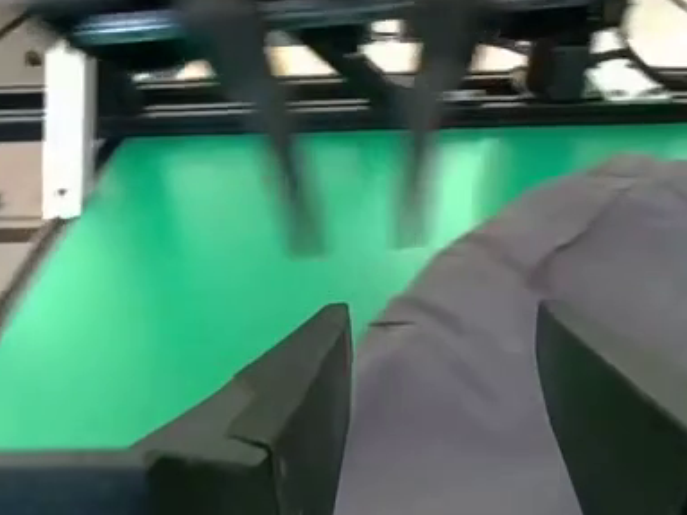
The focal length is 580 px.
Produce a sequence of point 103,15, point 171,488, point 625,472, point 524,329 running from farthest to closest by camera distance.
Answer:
point 524,329 > point 103,15 > point 625,472 > point 171,488

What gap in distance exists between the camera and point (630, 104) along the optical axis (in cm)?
44.8

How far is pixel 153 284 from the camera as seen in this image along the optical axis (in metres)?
0.35

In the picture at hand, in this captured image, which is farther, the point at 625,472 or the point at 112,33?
the point at 112,33

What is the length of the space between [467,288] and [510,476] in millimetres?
87

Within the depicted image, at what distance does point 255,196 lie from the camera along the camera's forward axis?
41.5 cm

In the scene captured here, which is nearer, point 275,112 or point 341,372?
point 341,372

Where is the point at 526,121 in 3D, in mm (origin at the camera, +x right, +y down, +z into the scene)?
(148, -111, 458)

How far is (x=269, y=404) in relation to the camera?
0.07 m

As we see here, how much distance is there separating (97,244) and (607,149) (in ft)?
1.22

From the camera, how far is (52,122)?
410 mm

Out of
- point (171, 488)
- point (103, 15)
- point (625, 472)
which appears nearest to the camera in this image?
point (171, 488)

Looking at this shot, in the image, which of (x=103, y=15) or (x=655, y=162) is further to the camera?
(x=655, y=162)

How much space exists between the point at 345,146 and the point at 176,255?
0.16 metres

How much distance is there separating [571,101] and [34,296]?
1.331 feet

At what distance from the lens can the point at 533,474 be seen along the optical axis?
0.21 meters

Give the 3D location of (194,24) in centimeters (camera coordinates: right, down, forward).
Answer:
(-4.5, -7.1, 17.9)

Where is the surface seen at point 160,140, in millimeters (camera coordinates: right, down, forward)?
(-148, -96, 484)

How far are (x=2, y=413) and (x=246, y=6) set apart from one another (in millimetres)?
233

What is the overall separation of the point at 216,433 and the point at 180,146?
0.44 m

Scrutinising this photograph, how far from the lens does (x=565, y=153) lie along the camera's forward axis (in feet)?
1.41

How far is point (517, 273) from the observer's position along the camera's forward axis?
0.913 feet

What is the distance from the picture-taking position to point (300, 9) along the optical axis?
0.19 m
